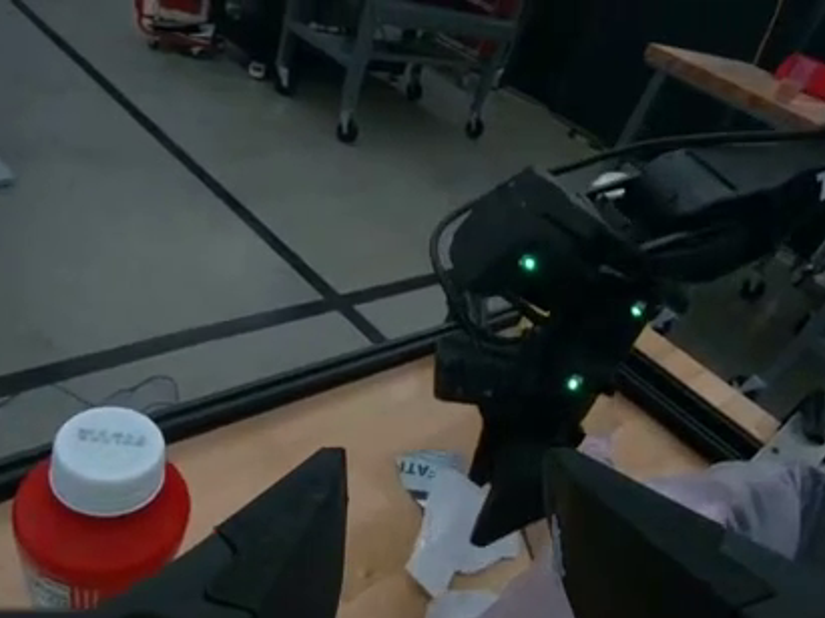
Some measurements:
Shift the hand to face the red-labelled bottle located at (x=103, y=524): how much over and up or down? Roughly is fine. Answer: left: 12 cm, down: 8 cm
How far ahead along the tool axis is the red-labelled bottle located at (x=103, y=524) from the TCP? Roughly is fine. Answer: 11 cm
